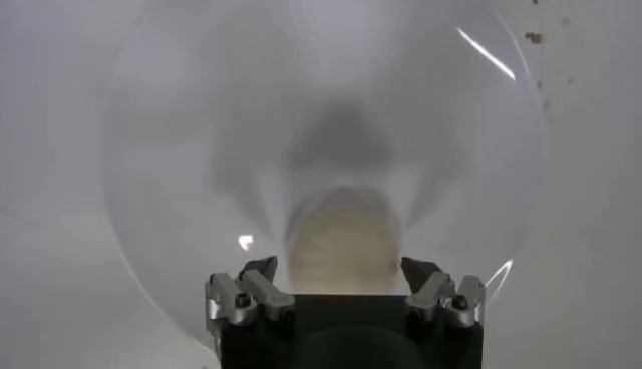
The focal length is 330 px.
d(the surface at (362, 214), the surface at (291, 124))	8.7 centimetres
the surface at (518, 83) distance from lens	25.3 centimetres
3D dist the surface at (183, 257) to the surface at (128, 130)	9.8 centimetres
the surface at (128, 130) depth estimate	23.1 centimetres
